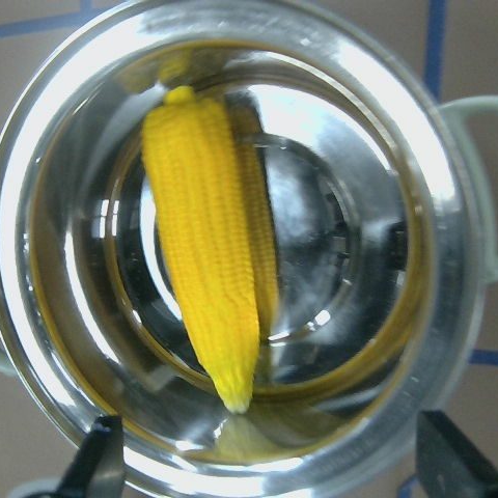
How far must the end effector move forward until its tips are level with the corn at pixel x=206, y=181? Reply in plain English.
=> To be level with the corn at pixel x=206, y=181, the gripper must still advance 0.114 m.
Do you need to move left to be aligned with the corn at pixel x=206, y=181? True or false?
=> True.
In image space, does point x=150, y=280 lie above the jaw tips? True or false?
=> True.
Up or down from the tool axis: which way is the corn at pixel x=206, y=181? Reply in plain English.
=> To aim directly at the corn at pixel x=206, y=181, the end effector must shift, in its own frame, up.
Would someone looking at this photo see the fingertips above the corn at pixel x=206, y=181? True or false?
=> False.
